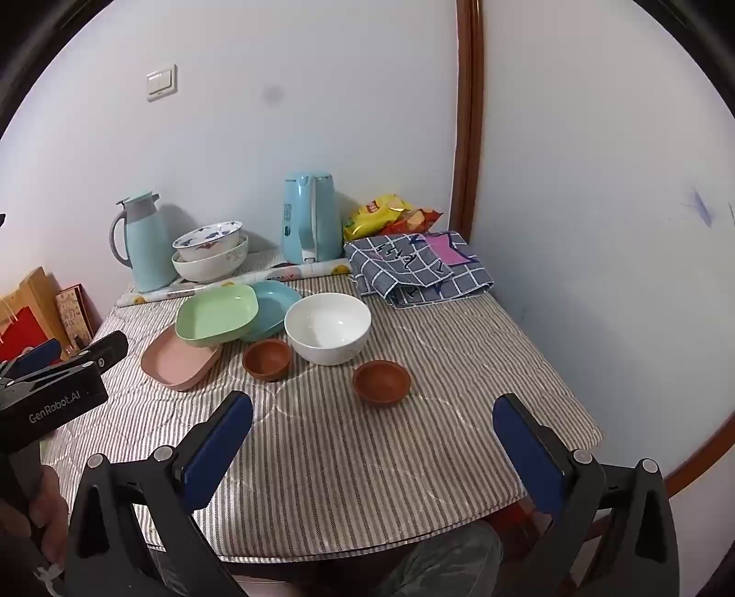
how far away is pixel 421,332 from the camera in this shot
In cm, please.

46.1 centimetres

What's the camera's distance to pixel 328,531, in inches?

8.6 inches

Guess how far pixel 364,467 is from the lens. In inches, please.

11.0 inches

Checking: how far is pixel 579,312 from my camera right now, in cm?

44.1 centimetres

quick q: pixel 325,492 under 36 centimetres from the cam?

Yes

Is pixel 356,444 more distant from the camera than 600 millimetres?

No

